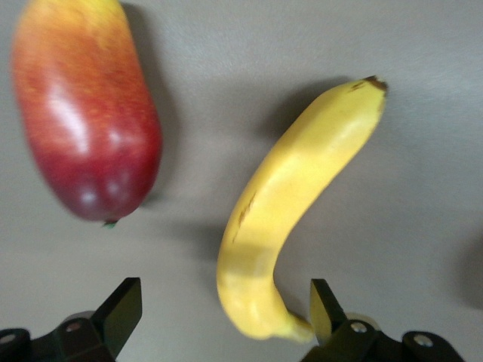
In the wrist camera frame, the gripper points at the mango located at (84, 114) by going up.
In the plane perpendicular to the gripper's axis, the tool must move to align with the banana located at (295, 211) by 4 centimetres to the right and 5 centimetres up.
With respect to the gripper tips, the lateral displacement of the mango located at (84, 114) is 6 centimetres to the left.
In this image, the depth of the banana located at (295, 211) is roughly 17 centimetres.
